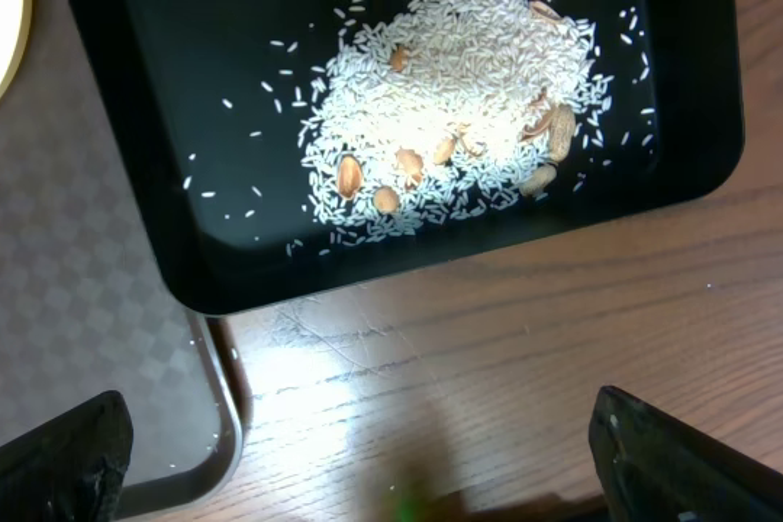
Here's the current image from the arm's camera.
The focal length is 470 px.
wrist-cam TCP alignment to the black tray at (183, 55)	left: 8 cm, up: 7 cm
